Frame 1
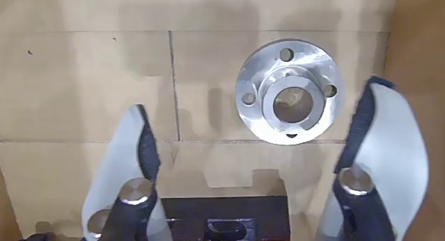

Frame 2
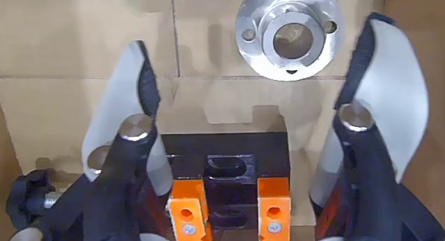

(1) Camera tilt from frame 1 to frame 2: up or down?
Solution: down
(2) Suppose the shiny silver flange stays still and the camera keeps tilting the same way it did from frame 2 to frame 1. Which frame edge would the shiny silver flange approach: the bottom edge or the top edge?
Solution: the bottom edge
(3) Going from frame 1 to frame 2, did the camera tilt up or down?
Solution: down
